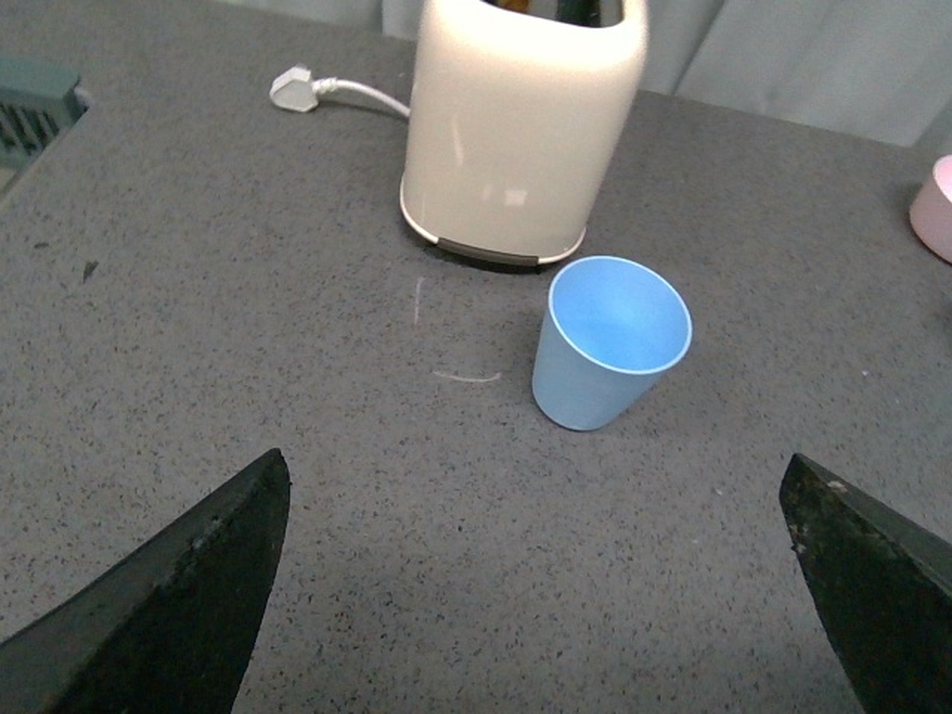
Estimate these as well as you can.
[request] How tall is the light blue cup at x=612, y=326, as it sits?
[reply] Its top is 8.0cm up.
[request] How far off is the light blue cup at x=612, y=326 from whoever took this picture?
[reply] 36.0cm or so.
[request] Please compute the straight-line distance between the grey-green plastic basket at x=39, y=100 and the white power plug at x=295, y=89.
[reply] Around 19.5cm.
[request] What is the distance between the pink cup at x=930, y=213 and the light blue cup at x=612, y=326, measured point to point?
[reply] Around 36.8cm, point to point.
